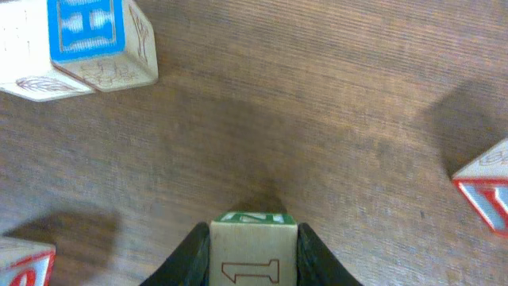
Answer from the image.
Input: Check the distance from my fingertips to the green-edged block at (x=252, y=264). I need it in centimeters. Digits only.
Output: 1.4
